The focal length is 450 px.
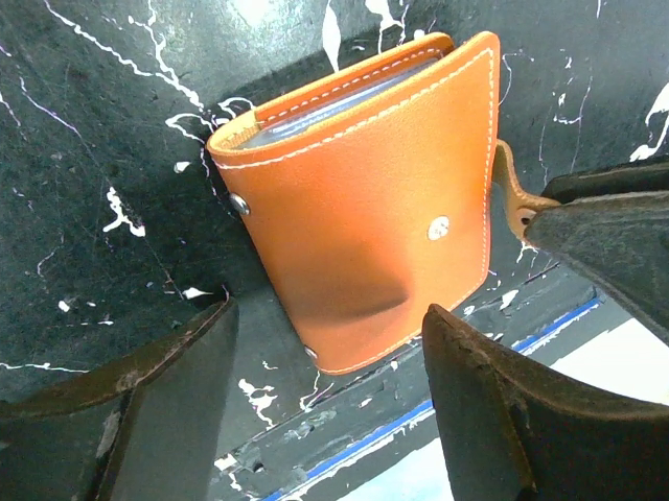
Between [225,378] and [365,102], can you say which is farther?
[225,378]

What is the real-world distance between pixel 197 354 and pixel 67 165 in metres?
0.052

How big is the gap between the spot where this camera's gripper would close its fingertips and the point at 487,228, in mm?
63

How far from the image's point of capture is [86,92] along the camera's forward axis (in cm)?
9.4

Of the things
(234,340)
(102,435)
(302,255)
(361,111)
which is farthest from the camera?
(234,340)

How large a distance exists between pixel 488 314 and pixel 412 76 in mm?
168

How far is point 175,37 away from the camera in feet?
0.313

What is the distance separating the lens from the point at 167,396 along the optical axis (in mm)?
88

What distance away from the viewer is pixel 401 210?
0.416ft

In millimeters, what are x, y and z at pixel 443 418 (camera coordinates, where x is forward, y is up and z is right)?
(118, -44, 29)

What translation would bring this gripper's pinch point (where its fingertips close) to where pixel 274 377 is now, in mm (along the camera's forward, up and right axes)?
(35, -33, -22)

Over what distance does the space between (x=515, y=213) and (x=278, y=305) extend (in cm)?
8.8

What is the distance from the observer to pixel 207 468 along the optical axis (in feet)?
0.380

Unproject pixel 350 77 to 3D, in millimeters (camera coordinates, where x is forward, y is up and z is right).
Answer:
(116, 44, 4)

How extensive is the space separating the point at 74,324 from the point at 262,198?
0.066 metres

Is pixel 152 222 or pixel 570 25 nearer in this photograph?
pixel 152 222

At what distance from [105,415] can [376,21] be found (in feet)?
0.346

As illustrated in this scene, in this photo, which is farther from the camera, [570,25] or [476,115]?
[570,25]

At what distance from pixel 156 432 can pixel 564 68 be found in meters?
0.166

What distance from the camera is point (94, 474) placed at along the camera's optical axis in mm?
62

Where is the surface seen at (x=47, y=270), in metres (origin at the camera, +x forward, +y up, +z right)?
(0.112, -0.005, -0.072)

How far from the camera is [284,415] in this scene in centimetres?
20.5

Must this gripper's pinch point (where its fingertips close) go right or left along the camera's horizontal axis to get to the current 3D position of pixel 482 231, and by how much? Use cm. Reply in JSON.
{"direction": "right", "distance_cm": 5.4}

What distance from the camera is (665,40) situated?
0.173 meters

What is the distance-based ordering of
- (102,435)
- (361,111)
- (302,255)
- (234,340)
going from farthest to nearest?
(234,340), (302,255), (361,111), (102,435)

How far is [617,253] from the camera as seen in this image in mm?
126

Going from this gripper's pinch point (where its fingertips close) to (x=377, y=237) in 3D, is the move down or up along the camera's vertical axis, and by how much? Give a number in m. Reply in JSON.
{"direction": "up", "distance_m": 0.023}
